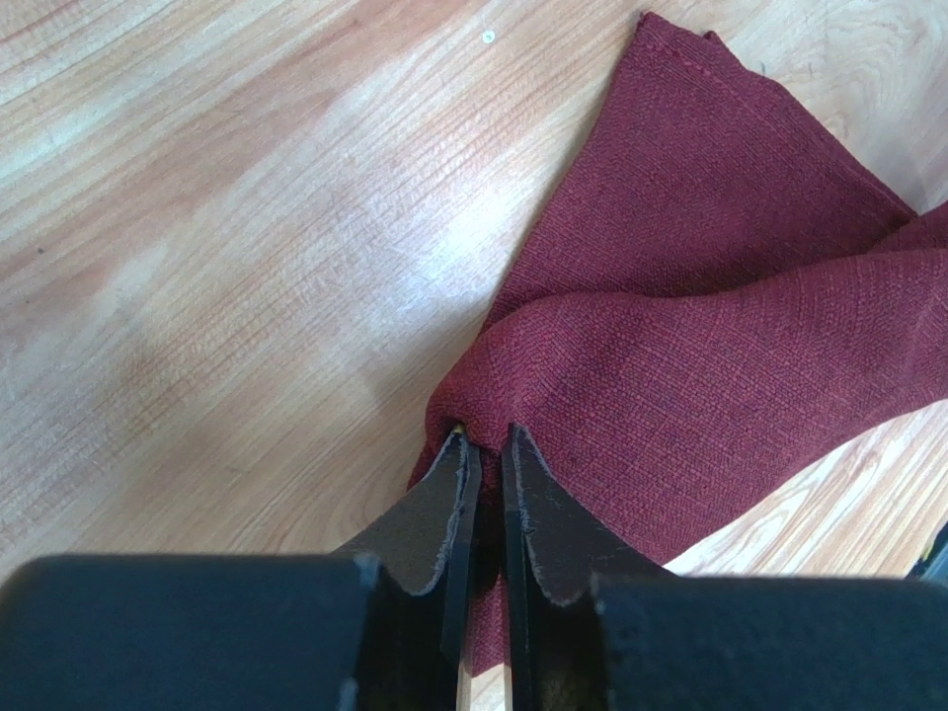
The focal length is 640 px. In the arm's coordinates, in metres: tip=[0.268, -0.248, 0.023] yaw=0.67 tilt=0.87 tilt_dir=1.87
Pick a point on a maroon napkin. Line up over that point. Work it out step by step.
Maroon napkin: pixel (738, 312)
Spot straight below the gripper: (466, 430)
Offset right in the image ≈ 0.069 m
Offset up in the image ≈ 0.031 m
Image right, in the arm's axes = (cos(yaw), sin(yaw)) = (cos(0.67), sin(0.67)) = (0.784, 0.621)
Image up, in the arm's axes = (-sin(yaw), cos(yaw)) = (-0.621, 0.784)
Move = offset right × image right + offset up × image up = 0.069 × (0.784, 0.621) + 0.031 × (-0.621, 0.784) = (0.035, 0.067) m
New position = tip + move = (0.268, -0.248) + (0.035, 0.067) = (0.303, -0.181) m
Length of the move = √(0.035² + 0.067²) = 0.076 m
Lined up already (within 0.02 m)? 0.076 ≥ 0.02, so no
